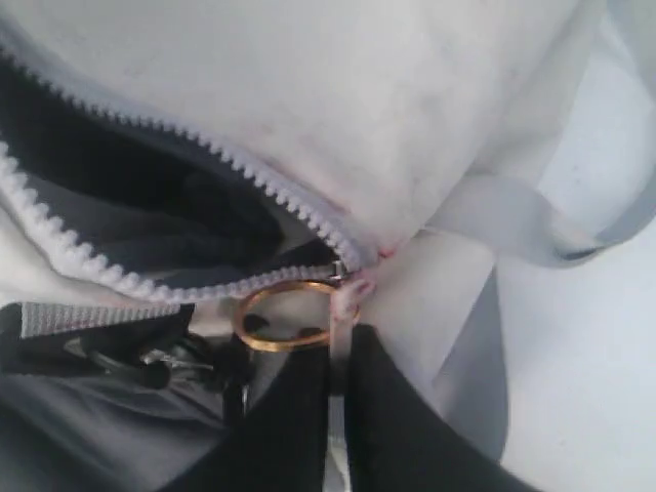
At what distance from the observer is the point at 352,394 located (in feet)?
0.31

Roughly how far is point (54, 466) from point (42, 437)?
13 millimetres

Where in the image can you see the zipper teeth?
(227, 156)

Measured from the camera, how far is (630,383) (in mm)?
275

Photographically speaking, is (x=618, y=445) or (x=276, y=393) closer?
(x=276, y=393)

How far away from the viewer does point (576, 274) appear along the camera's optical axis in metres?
0.28

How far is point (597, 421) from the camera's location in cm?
26.9

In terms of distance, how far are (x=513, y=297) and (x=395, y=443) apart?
0.728ft

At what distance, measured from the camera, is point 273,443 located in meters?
0.07

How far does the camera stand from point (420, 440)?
0.07 m

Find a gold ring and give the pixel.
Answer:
[269, 343]

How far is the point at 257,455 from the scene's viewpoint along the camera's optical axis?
0.07 meters

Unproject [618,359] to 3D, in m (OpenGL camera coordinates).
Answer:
(0.158, -0.074, -0.277)

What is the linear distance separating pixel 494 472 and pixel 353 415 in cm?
3.5

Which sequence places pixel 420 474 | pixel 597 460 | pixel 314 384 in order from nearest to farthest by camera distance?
pixel 420 474 < pixel 314 384 < pixel 597 460

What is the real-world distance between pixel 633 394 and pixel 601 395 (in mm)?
20

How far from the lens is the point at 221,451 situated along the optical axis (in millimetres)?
70

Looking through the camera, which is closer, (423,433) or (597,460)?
(423,433)

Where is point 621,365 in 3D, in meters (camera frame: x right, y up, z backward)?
(0.160, -0.077, -0.277)
